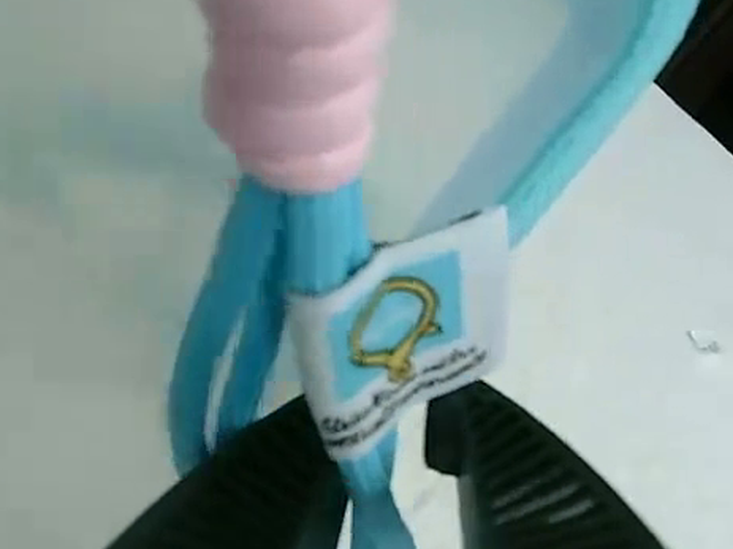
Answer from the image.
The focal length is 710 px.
Where along the depth axis is the point at 27,53, counting from the camera? No need to be exact.
=> About 300 millimeters.
What's the depth to the point at 18,92? No need to be exact.
=> About 287 millimeters.
The point at 426,301 vs the point at 24,541: is the first one farther from the camera? (yes/no)
=> No.
What is the depth value of the point at 656,329? No need to be exact.
=> About 314 millimeters.
